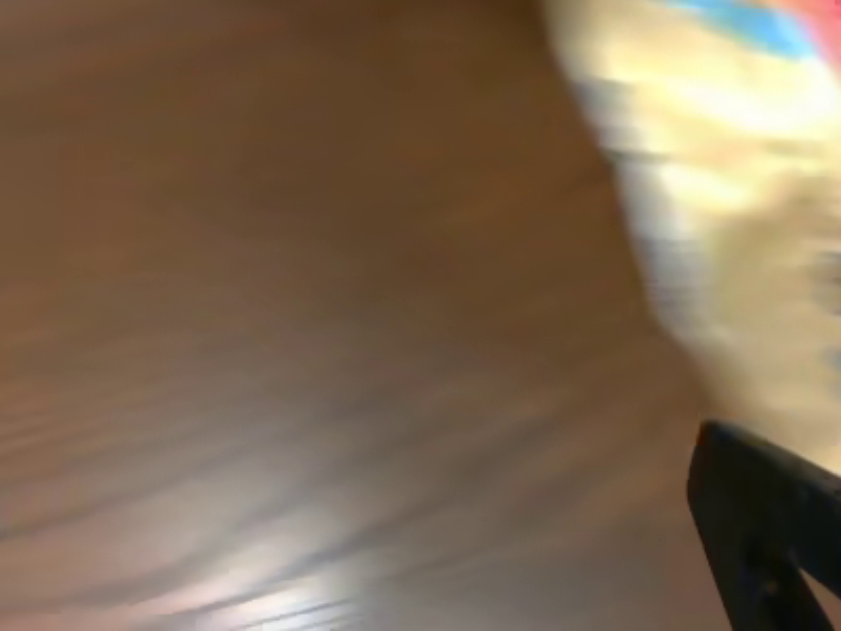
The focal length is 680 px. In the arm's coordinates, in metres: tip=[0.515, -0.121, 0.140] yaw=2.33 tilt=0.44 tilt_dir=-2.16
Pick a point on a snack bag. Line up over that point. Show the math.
Snack bag: at (776, 1)
Where the gripper would land: (368, 347)
Error right in the picture ≈ 0.127 m
Error up in the picture ≈ 0.112 m
Picture right, in the arm's axes = (cos(yaw), sin(yaw)) = (cos(2.33), sin(2.33)) = (-0.688, 0.725)
Picture up, in the arm's axes = (-sin(yaw), cos(yaw)) = (-0.725, -0.688)
Move = error right × picture right + error up × picture up = 0.127 × (-0.688, 0.725) + 0.112 × (-0.725, -0.688) = (-0.169, 0.015) m
Target = tip + move = (0.515, -0.121) + (-0.169, 0.015) = (0.346, -0.106) m
Length of the move = √((-0.169)² + 0.015²) = 0.170 m
Already lined up (within 0.02 m)? 0.170 ≥ 0.02, so no
